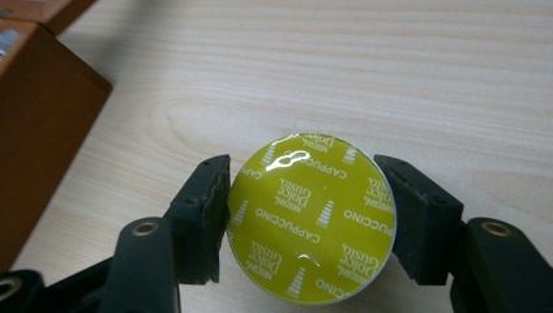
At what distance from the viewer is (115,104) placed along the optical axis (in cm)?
17.6

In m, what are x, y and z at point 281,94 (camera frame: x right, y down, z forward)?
(0.003, -0.034, 0.154)

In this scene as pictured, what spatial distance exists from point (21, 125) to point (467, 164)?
0.21 metres

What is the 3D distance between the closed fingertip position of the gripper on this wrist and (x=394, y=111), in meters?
0.06

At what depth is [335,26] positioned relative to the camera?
0.16 meters

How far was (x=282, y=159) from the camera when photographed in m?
0.08

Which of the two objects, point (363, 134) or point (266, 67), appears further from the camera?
point (266, 67)

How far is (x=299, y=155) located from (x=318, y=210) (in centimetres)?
1.7

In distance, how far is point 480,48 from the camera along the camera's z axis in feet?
0.46

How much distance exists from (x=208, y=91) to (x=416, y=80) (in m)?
0.11

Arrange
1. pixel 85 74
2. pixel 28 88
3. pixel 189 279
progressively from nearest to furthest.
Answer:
pixel 189 279 → pixel 28 88 → pixel 85 74

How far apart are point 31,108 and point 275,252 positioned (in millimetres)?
144

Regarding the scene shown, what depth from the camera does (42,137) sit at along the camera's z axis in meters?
0.15

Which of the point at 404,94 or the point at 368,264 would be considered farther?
the point at 404,94

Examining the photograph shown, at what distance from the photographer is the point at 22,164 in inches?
5.55

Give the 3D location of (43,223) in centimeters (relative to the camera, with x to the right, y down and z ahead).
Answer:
(-12.7, 3.7, 15.4)

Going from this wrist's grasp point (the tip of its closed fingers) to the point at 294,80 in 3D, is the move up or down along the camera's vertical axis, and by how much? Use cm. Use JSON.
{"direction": "up", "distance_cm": 4.8}

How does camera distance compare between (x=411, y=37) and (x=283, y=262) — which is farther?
(x=411, y=37)

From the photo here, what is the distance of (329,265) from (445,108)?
100 millimetres

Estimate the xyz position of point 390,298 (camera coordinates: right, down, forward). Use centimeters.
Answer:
(4.4, 5.5, 10.9)

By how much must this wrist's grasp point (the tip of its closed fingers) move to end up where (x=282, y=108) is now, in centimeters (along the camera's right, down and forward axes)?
(-0.5, -3.2, 3.8)

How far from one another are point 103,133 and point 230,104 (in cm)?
8.0

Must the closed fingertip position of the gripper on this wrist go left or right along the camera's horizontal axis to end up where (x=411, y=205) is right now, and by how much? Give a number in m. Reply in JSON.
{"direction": "right", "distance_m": 0.027}

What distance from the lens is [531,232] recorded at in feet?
0.35

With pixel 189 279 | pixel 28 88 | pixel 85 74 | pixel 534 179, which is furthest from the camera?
pixel 85 74

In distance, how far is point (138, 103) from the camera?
17.3 cm

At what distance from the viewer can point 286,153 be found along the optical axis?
0.276 ft
